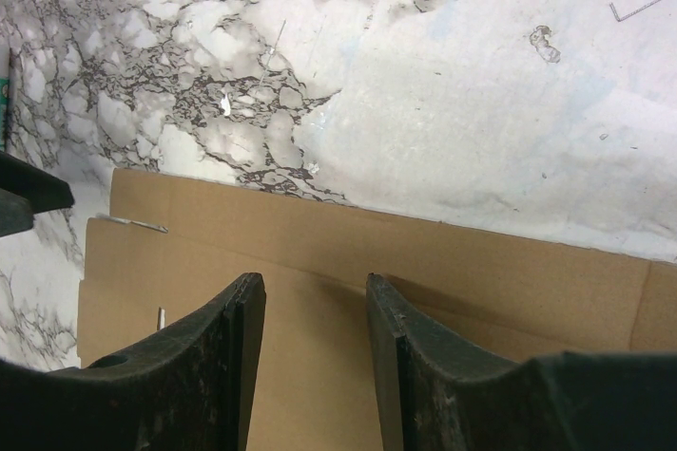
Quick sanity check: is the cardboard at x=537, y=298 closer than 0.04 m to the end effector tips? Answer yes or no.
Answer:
no
